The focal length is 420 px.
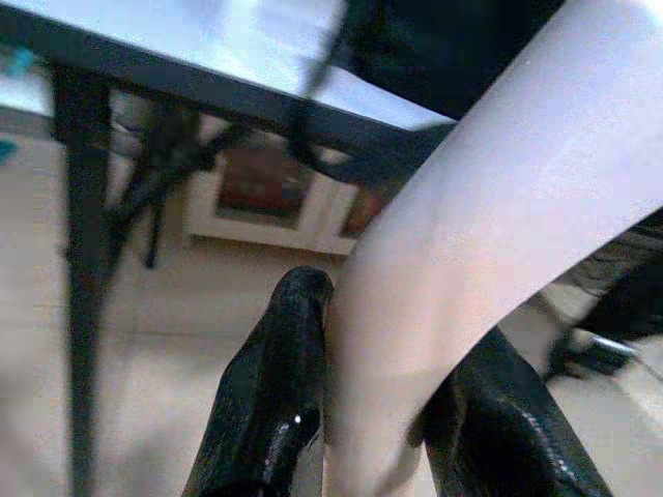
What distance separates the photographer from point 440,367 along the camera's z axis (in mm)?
62

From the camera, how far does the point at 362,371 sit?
0.07m

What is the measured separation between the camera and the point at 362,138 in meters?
0.23

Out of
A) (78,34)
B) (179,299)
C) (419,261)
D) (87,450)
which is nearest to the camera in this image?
(419,261)

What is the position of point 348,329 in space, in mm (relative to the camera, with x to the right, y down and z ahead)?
(3, 13, 66)

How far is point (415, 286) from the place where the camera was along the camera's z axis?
0.06 metres

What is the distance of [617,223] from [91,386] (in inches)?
17.53

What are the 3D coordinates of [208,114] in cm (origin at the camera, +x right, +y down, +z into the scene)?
(-6.3, -6.8, 21.6)

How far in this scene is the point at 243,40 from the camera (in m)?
0.26

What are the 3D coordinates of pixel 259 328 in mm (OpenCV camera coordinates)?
(-12, 14, 70)

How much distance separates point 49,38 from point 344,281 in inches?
7.72

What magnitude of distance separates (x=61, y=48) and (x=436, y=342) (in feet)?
0.69

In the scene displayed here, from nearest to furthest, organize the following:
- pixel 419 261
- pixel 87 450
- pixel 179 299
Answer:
1. pixel 419 261
2. pixel 87 450
3. pixel 179 299

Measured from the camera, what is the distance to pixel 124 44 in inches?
7.44

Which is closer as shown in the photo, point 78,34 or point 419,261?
point 419,261

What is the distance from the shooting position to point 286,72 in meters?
0.24

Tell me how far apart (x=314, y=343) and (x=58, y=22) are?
19.8cm

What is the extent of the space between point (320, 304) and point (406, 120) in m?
0.20

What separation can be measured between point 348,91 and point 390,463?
0.740 ft

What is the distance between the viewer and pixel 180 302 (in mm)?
893

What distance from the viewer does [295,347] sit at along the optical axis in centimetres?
6.2

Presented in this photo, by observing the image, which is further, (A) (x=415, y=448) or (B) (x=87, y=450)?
(B) (x=87, y=450)

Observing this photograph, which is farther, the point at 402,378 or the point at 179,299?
the point at 179,299
